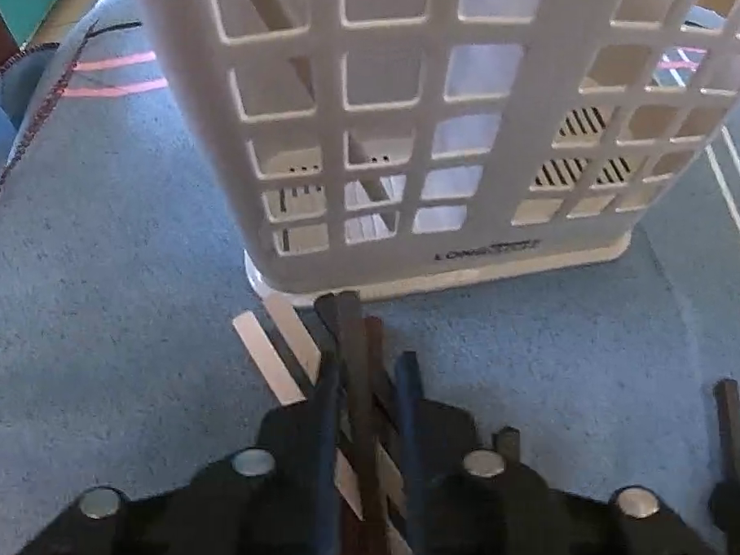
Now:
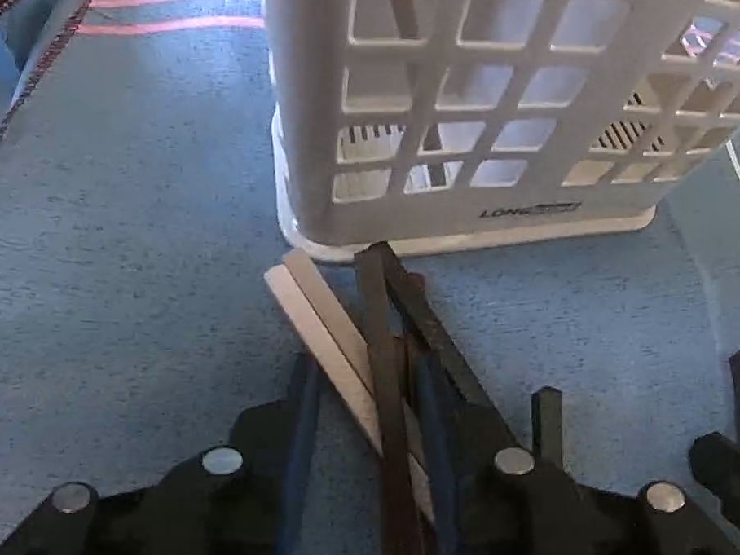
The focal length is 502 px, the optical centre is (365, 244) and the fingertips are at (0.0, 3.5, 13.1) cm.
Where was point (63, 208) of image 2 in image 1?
[50, 263]
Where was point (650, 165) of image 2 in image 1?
[606, 197]
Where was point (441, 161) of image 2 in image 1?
[375, 213]
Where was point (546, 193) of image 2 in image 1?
[497, 233]
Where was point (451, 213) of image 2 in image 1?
[403, 258]
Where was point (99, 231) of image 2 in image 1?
[83, 284]
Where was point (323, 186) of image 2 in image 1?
[273, 240]
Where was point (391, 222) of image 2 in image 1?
[345, 270]
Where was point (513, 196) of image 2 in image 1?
[463, 239]
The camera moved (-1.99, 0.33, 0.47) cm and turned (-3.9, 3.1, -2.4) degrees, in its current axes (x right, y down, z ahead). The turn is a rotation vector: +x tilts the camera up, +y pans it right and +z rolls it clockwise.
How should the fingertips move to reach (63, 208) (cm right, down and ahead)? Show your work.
Same point in image 1: (50, 263)
Lens distortion: too large to triangulate
Depth by eye ≈ 13.1 cm
Right of the camera ≈ -9.1 cm
Down from the camera ≈ -1.1 cm
From the fingertips = (right, down, depth) - fingertips = (-9.1, -1.1, 13.1) - (0.0, 3.5, 13.1) = (-9.1, -4.6, 0.0) cm
Between the fingers? no
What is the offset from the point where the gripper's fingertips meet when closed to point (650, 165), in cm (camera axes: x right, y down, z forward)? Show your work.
Same point in image 1: (606, 197)
Lens distortion: too large to triangulate
Depth by eye ≈ 12.7 cm
Right of the camera ≈ 8.3 cm
Down from the camera ≈ -2.3 cm
From the fingertips = (right, down, depth) - fingertips = (8.3, -2.3, 12.7) - (0.0, 3.5, 13.1) = (8.3, -5.8, -0.4) cm
Between the fingers? no
